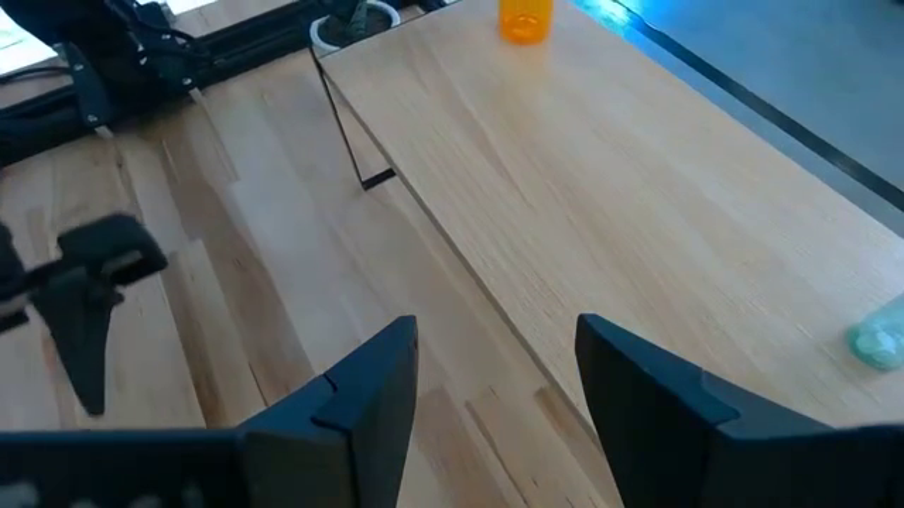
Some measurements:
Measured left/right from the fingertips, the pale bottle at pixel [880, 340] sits 6.7 in to the right.
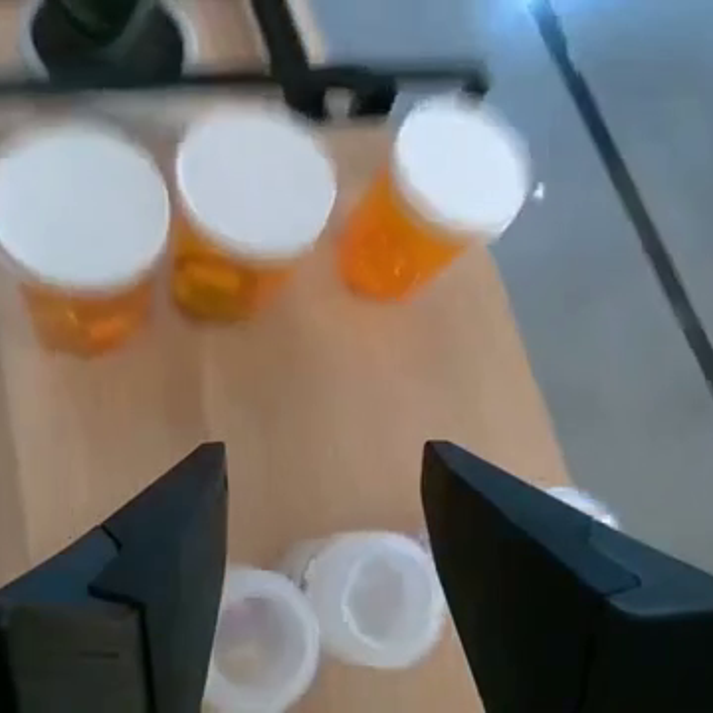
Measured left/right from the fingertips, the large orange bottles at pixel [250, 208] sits 0.7 in to the left.
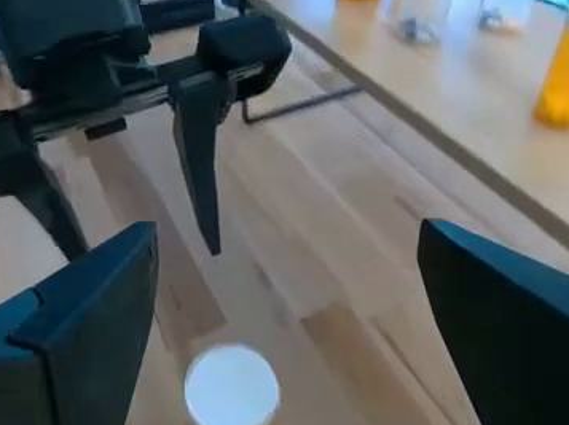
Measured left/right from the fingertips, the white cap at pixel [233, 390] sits 0.7 in to the left.
